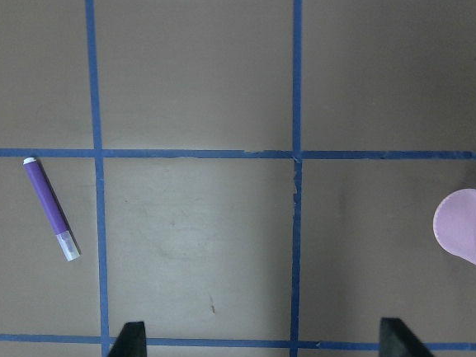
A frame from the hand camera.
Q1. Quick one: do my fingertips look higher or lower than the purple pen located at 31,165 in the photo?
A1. lower

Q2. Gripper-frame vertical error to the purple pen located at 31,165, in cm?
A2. up: 5.4 centimetres

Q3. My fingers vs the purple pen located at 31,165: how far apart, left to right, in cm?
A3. left: 25.5 centimetres

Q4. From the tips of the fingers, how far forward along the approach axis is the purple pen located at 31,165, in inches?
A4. 12.1 inches

